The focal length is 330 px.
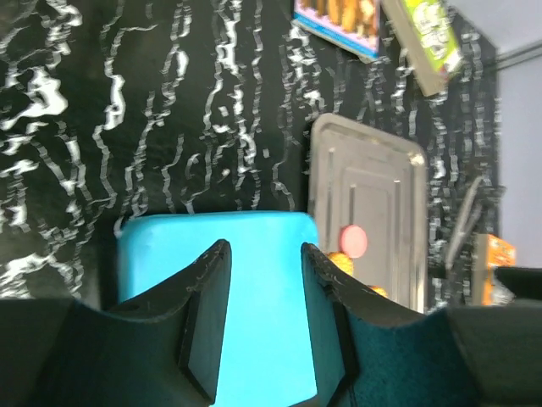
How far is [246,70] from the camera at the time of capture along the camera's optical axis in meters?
0.385

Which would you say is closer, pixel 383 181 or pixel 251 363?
pixel 251 363

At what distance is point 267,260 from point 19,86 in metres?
0.250

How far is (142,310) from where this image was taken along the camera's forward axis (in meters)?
0.071

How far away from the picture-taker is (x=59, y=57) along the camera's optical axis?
280 millimetres

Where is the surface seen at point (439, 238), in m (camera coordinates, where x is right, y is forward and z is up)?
(0.305, 0.598, -0.058)

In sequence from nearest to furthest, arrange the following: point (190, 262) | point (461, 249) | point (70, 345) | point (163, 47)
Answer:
point (70, 345)
point (190, 262)
point (163, 47)
point (461, 249)

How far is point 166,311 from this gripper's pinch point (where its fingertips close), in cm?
8.1

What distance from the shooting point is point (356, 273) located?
0.470 m

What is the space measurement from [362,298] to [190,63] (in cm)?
33.3

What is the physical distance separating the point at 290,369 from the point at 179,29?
358mm

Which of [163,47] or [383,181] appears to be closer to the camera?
[163,47]

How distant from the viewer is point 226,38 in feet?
1.222

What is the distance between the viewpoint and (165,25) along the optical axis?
33.3 cm

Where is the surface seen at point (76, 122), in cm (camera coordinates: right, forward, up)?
(-17.0, 28.4, 7.3)

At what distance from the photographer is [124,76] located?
0.308 m

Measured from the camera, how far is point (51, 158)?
0.272 meters

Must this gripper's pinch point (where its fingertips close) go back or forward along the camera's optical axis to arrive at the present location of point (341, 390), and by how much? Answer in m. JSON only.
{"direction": "back", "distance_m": 0.077}

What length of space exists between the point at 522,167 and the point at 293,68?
64.8 centimetres

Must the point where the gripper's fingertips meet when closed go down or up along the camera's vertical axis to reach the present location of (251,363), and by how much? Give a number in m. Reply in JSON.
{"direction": "down", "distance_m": 0.118}

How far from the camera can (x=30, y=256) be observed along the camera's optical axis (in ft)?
0.856

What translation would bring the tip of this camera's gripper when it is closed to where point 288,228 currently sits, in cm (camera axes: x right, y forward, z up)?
(1.7, 16.9, -0.2)

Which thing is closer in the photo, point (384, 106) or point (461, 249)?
point (384, 106)

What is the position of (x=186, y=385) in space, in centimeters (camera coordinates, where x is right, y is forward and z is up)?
(-1.8, 6.9, -3.8)

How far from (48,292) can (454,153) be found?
0.682 m

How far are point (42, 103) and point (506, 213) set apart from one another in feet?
2.942

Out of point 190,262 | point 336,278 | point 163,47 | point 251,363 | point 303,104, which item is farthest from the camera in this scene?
point 303,104
